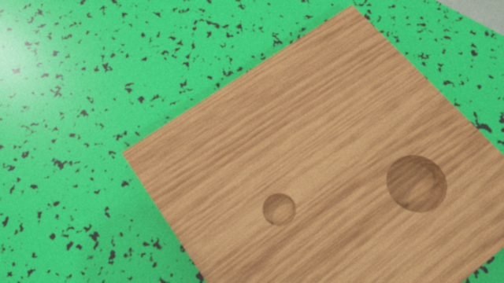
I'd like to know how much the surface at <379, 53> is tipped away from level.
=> around 0°
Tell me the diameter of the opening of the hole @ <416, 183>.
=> around 38 mm
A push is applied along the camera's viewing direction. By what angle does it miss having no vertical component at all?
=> around 68°
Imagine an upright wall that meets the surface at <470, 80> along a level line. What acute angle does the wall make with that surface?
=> around 90°
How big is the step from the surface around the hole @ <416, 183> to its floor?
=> around 14 mm
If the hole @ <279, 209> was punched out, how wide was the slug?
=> around 21 mm
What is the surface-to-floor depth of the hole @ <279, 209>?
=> around 6 mm
